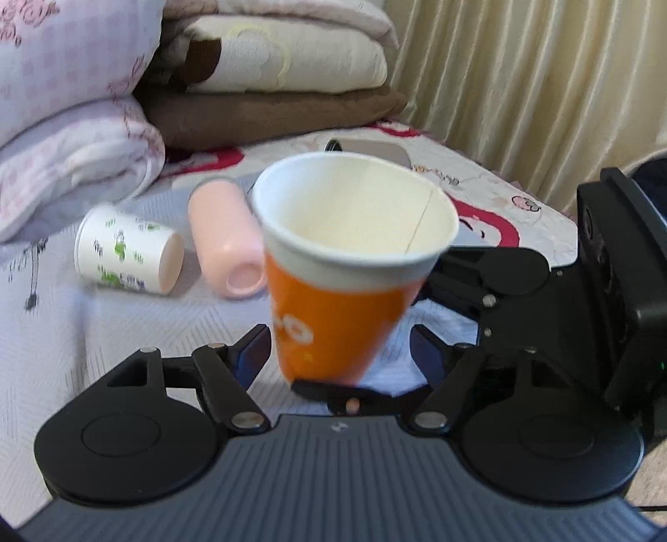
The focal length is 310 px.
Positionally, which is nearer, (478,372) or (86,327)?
(478,372)

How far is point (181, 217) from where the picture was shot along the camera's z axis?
0.307 m

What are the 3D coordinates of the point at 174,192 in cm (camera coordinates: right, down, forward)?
(-20.1, -8.4, 34.7)

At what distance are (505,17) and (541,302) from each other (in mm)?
1135

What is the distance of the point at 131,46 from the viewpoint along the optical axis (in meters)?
0.239

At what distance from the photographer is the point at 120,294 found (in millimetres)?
216

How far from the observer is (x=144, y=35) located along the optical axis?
24.3 centimetres

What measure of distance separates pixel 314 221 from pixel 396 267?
0.207 ft

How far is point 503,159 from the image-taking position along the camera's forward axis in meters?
0.898

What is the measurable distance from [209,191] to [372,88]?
61.0 cm

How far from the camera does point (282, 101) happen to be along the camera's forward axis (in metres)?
0.550

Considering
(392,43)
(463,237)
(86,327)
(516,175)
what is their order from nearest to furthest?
(86,327) < (463,237) < (392,43) < (516,175)

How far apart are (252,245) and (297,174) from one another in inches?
3.88

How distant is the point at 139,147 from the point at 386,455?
0.408 m

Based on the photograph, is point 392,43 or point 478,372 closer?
point 478,372

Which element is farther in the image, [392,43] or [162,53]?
[392,43]

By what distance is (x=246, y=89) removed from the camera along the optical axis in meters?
0.485

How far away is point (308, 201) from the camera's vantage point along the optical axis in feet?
0.481

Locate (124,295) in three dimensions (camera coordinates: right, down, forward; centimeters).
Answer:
(-17.7, 2.9, 21.8)

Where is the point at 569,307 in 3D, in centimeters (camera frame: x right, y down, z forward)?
(11.4, 2.3, 12.0)

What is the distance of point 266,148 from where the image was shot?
0.552m

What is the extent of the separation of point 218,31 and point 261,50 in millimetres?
87

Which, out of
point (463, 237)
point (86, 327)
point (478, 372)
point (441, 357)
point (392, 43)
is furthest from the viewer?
point (392, 43)
